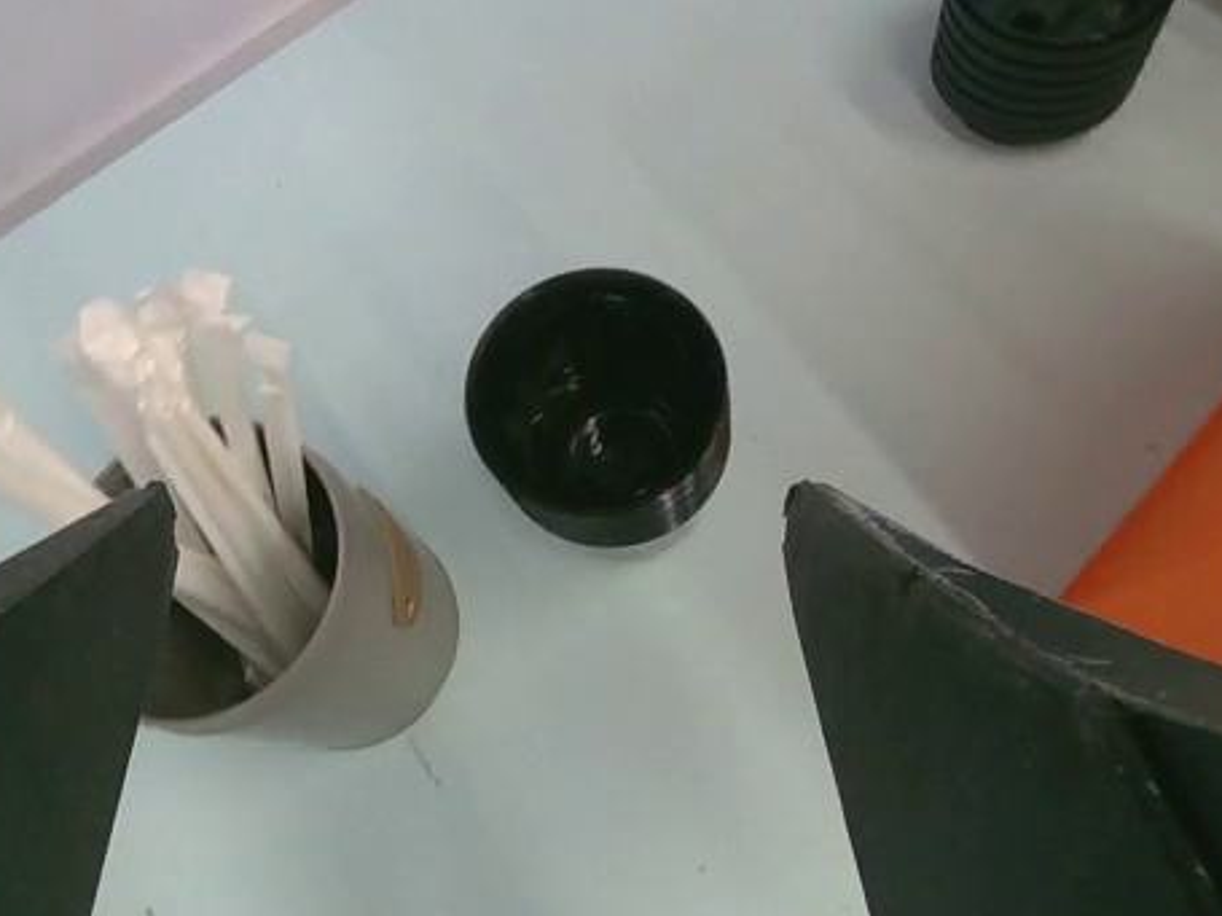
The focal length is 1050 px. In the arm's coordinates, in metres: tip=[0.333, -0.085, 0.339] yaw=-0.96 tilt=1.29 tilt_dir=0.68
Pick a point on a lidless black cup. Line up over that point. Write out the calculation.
Lidless black cup: at (600, 374)
Going straight down, the gripper lands at: (666, 722)
Error right in the image ≈ -0.010 m
Error up in the image ≈ 0.127 m
Image right, in the arm's axes = (cos(yaw), sin(yaw)) = (cos(-0.96), sin(-0.96)) = (0.574, -0.819)
Image up, in the arm's axes = (-sin(yaw), cos(yaw)) = (0.819, 0.574)
Move = error right × image right + error up × image up = -0.010 × (0.574, -0.819) + 0.127 × (0.819, 0.574) = (0.098, 0.081) m
Target = tip + move = (0.333, -0.085) + (0.098, 0.081) = (0.431, -0.004) m
Distance to move = √(0.098² + 0.081²) = 0.127 m
Lined up before the move (within 0.02 m)? 0.127 ≥ 0.02, so no
